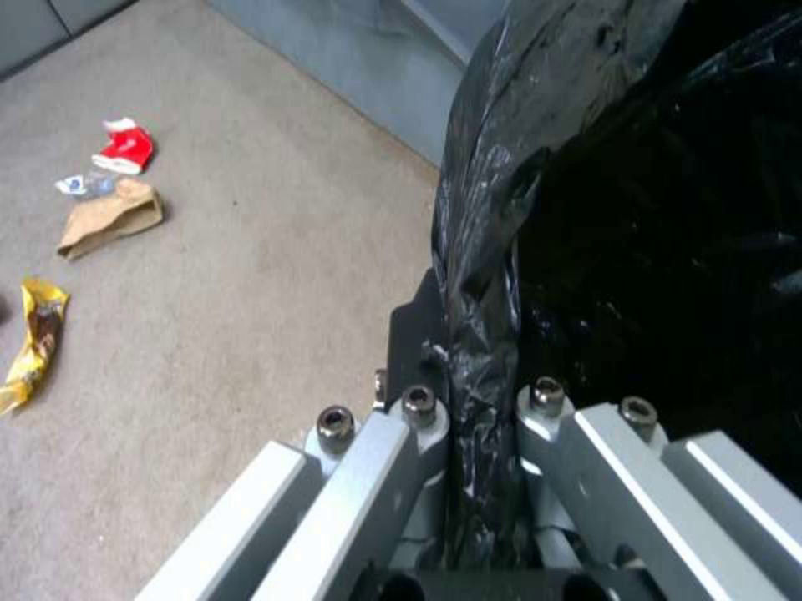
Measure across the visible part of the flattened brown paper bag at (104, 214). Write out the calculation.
Real size: about 18.6 cm
Opposite edges: (62, 231), (158, 193)
Size in the image = sqrt((158 - 62)^2 + (231 - 193)^2) = 103 px
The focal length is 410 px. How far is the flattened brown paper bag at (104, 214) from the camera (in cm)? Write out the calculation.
Distance from the camera = focal length * real size / size in the image = 410 * 18.6 / 103 = 74.0 cm
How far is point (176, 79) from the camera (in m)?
1.040
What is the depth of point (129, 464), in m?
0.529
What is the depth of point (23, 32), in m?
1.253
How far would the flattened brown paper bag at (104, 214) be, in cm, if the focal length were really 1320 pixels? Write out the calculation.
Distance from the camera = focal length * real size / size in the image = 1320 * 18.6 / 103 = 238.4 cm
